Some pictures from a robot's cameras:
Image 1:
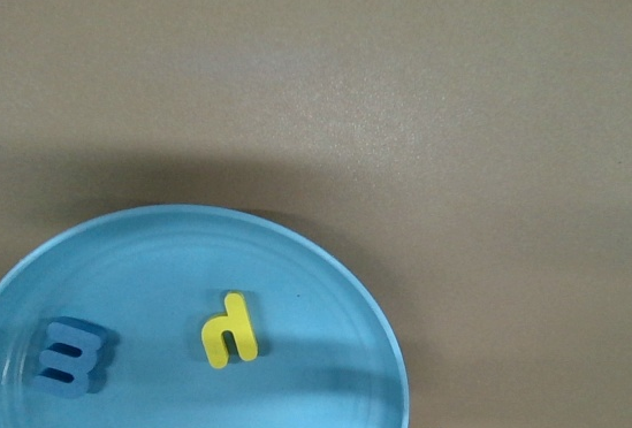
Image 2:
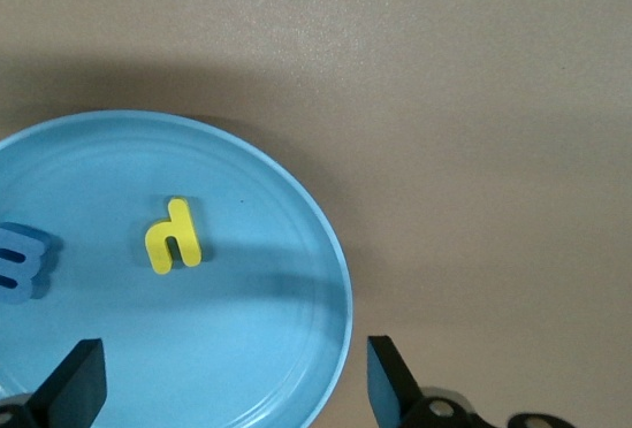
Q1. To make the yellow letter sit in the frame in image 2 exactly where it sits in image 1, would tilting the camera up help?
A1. yes

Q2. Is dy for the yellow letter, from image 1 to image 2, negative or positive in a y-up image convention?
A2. positive

